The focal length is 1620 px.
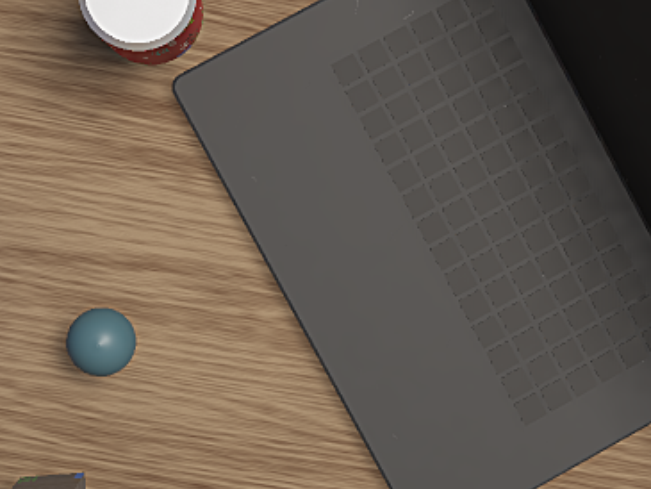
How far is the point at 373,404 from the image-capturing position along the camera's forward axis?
3.407 ft

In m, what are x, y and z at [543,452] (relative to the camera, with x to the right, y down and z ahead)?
(0.140, 0.134, 1.044)

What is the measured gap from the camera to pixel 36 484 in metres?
1.01

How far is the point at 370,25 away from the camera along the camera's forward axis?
3.375 ft

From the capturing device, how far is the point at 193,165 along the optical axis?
3.410 feet

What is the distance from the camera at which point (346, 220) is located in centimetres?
103.3

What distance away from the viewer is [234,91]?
102.7 centimetres

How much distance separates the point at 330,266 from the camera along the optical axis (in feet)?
3.39

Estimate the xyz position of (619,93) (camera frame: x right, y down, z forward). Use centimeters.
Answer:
(17.6, -9.0, 96.1)

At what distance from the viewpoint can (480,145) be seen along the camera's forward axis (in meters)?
1.03

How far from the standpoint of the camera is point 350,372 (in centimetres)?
103.7

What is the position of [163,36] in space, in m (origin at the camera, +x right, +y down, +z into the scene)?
(-0.091, -0.117, 0.914)
